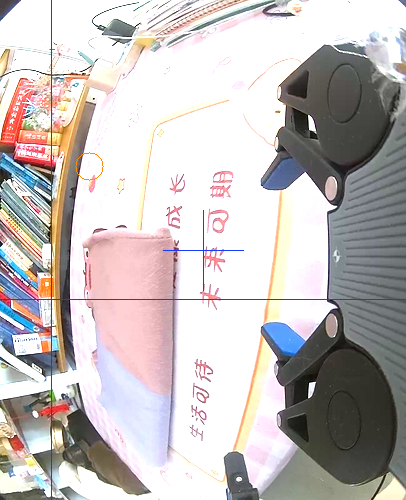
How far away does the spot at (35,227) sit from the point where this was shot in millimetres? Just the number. 506
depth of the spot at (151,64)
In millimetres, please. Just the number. 305
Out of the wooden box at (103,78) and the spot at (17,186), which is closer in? wooden box at (103,78)
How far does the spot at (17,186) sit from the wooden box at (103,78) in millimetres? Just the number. 351
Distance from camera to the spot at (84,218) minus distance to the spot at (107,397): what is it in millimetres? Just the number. 76
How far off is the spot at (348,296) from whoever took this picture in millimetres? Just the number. 50
